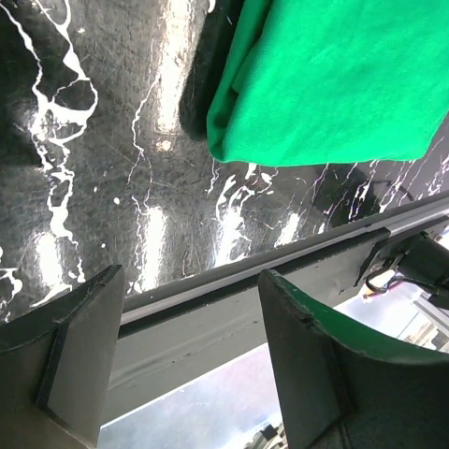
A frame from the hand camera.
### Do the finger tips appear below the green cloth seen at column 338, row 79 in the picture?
Yes

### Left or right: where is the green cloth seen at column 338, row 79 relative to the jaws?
Right

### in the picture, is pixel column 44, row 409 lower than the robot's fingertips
Yes

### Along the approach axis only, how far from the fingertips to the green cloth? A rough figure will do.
10 centimeters

